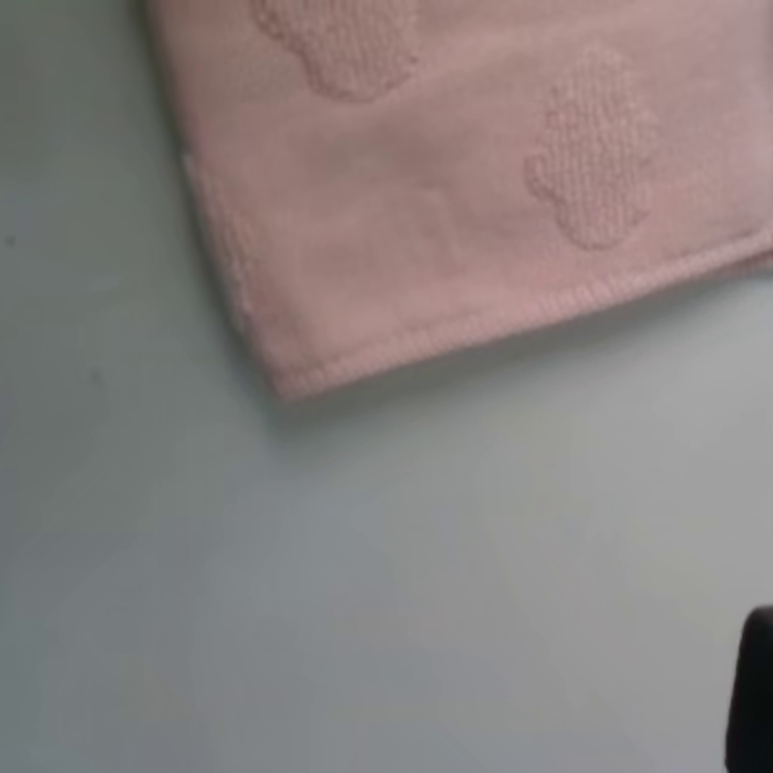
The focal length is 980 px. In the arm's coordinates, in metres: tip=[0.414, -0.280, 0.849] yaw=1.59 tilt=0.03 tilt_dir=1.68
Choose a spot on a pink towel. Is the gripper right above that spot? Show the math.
Pink towel: pixel (429, 177)
Spot straight below the gripper: (316, 377)
Gap right in the image ≈ 0.022 m
Gap up in the image ≈ 0.040 m
Image right, in the arm's axes = (cos(yaw), sin(yaw)) = (cos(1.59), sin(1.59)) = (-0.019, 1.000)
Image up, in the arm's axes = (-sin(yaw), cos(yaw)) = (-1.000, -0.019)
Move = gap right * image right + gap up * image up = 0.022 * (-0.019, 1.000) + 0.040 * (-1.000, -0.019) = (-0.040, 0.021) m
New position = tip + move = (0.414, -0.280) + (-0.040, 0.021) = (0.374, -0.259) m
Distance to move = sqrt((-0.040)^2 + 0.021^2) = 0.045 m
Lined up (within 0.02 m)? 0.045 >= 0.02, so no
